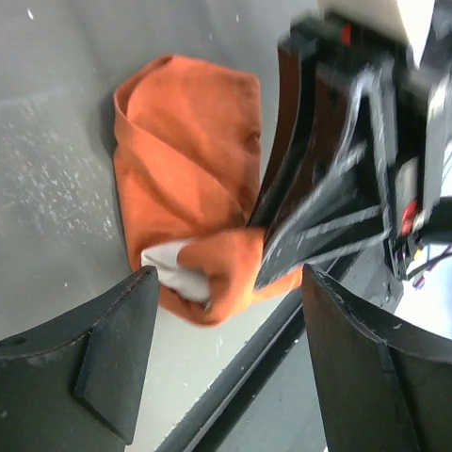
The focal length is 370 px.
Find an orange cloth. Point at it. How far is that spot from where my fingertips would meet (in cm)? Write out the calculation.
Where the fingertips would meet: at (228, 274), depth ≈ 14.9 cm
Orange cloth: at (188, 121), depth ≈ 18.7 cm
Forward = object depth - fingertip depth = 18.7 - 14.9 = 3.8 cm
Right of the fingertips ≈ -2.0 cm
Down from the fingertips ≈ -7.2 cm
Total distance = √(forward² + right² + down²) = √(3.8² + (-2.0)² + (-7.2)²) = 8.4 cm
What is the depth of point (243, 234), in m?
0.178
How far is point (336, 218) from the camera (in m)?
0.182
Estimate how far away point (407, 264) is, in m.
0.448
